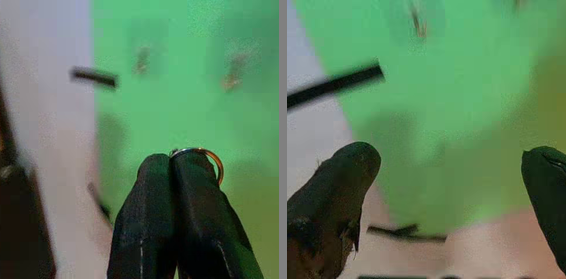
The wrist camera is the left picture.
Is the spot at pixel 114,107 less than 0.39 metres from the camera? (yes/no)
Yes.
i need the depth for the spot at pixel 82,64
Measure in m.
Around 0.32 metres.
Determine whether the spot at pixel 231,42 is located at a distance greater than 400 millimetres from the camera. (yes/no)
No.
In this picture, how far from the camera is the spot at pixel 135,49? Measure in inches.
Around 9 inches.
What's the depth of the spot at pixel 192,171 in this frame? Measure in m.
Around 0.08 metres.
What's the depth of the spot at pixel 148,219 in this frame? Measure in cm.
Around 6 centimetres.
